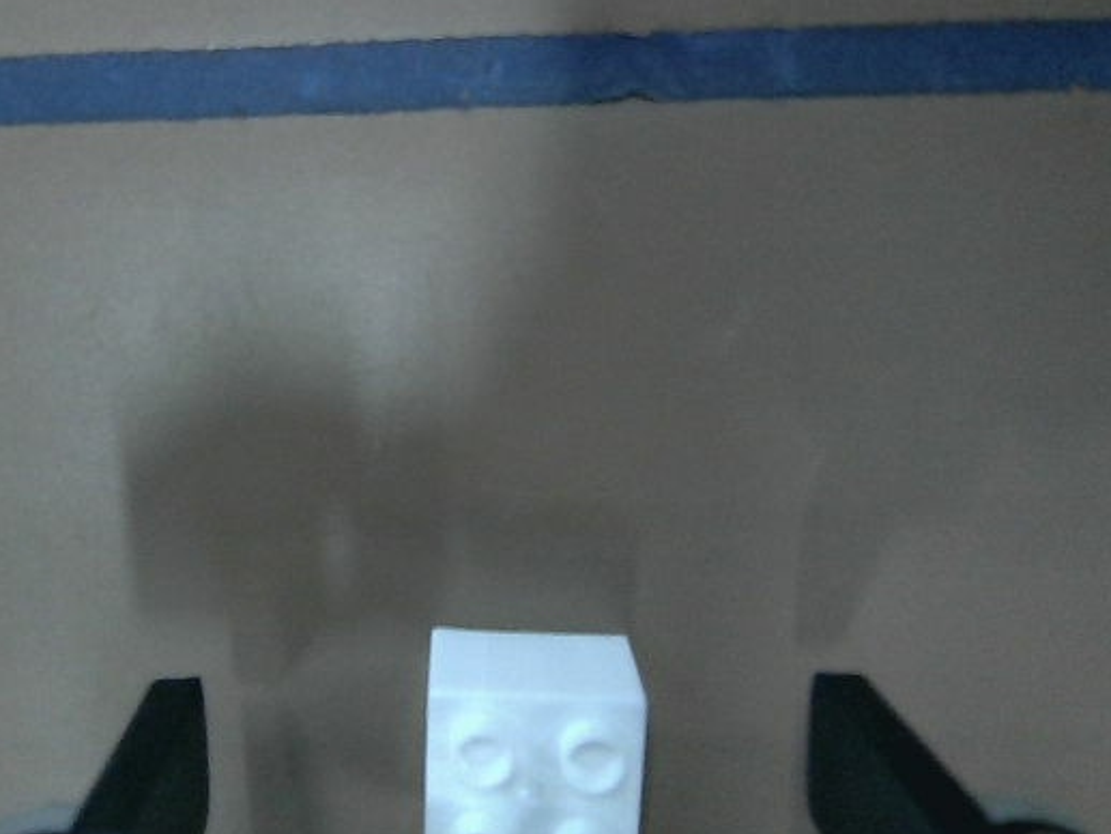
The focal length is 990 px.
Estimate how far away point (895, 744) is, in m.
0.12
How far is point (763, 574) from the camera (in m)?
0.16
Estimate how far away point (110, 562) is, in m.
0.16
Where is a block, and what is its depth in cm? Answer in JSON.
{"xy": [536, 734], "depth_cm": 14.0}
